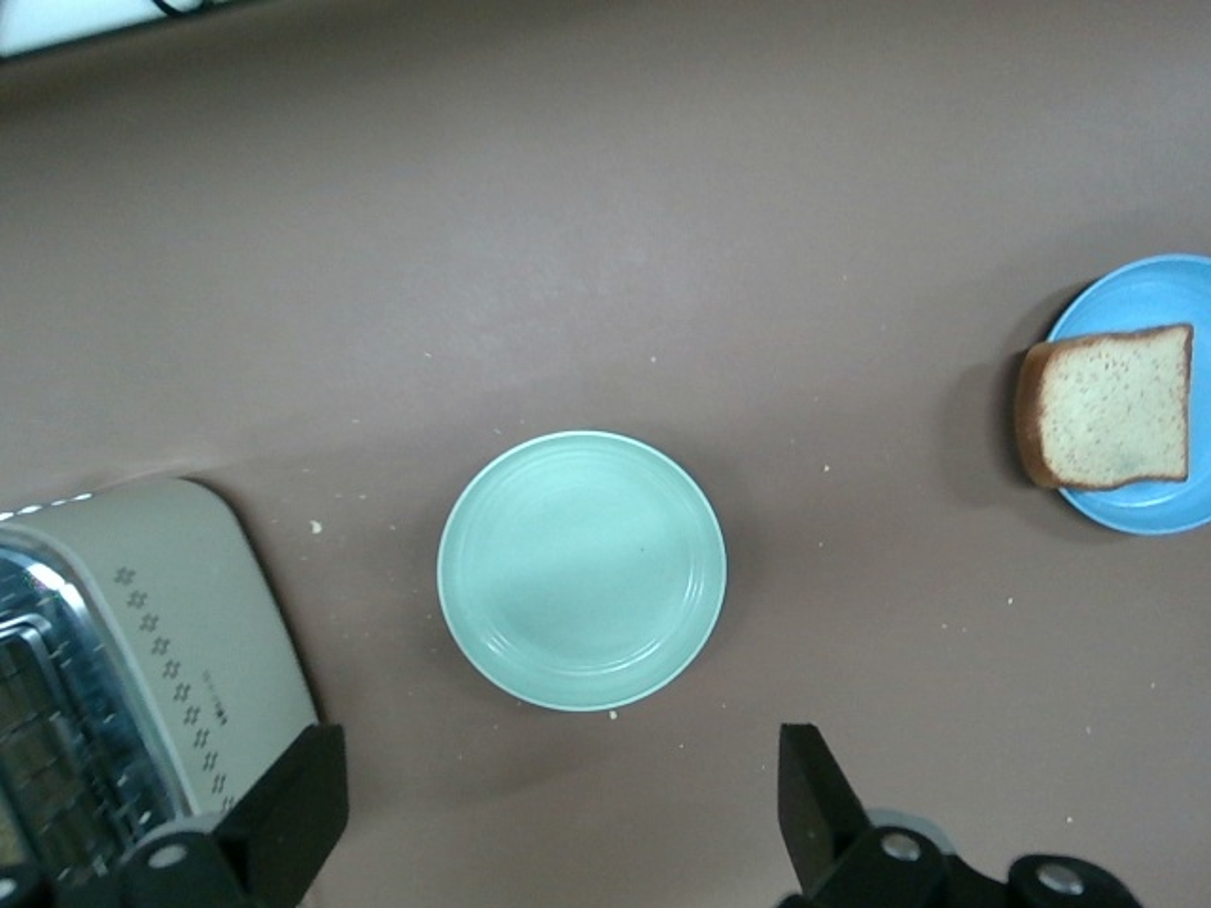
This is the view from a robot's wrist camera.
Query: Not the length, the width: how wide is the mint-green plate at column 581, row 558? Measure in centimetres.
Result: 19.8
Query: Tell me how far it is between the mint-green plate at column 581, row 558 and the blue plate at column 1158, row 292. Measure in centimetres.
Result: 45.2
